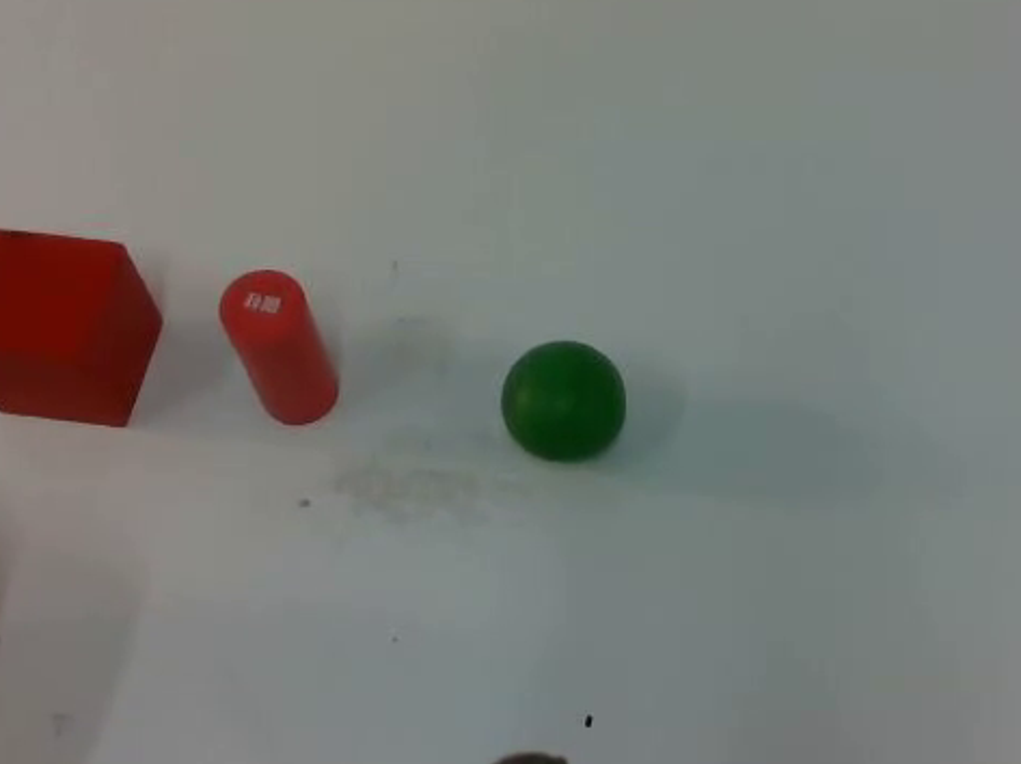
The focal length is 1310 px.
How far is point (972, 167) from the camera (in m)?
0.552
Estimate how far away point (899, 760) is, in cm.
43.4
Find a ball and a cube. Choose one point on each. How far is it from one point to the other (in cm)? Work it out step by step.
Ball: pixel (566, 400), depth ≈ 45.6 cm
Cube: pixel (55, 331), depth ≈ 45.1 cm
Offset across the image ≈ 17.5 cm
Depth offset = 45.6 - 45.1 = 0.5 cm
Total distance = sqrt(offset across the image^2 + depth offset^2) = sqrt(17.5^2 + 0.5^2) = 17.5 cm
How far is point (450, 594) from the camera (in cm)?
46.1
